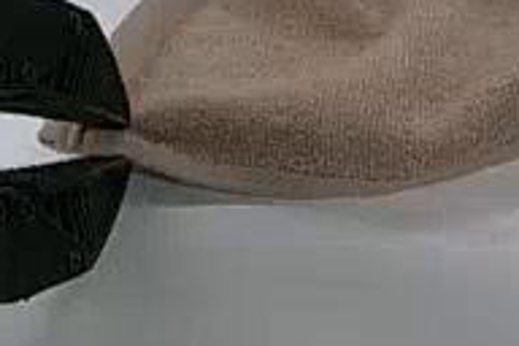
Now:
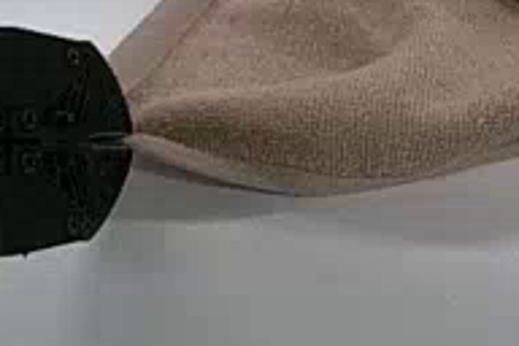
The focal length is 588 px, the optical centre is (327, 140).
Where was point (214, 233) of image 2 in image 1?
[207, 214]
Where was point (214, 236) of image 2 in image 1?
[207, 217]
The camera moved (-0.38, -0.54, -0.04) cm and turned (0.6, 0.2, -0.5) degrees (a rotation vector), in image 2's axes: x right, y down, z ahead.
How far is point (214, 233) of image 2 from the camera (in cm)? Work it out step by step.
Same point in image 1: (207, 214)
Lens distortion: small
With the camera's turn undone = (207, 214) rotated by (-0.6, -0.2, 0.5) degrees = (204, 219)
Shift in y = 219 − 233 = -14 px
Pixels from centre = 219 − 140 = 79 px
Depth = (focal length × move down − pixels from centre × move ahead) / shift = (588 × (-0.54) − 79 × (-0.04)) / (-14) = (-317.52 − (-3.16)) / (-14) = -314.36 / (-14) = 22.5 cm
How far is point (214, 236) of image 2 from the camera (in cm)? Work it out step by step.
Same point in image 1: (207, 217)
Lens distortion: small
With the camera's turn undone = (207, 217) rotated by (-0.6, -0.2, 0.5) degrees = (204, 222)
Shift in y = 222 − 236 = -14 px
Pixels from centre = 222 − 140 = 82 px
Depth = (focal length × move down − pixels from centre × move ahead) / shift = (588 × (-0.54) − 82 × (-0.04)) / (-14) = (-317.52 − (-3.28)) / (-14) = -314.24 / (-14) = 22.4 cm
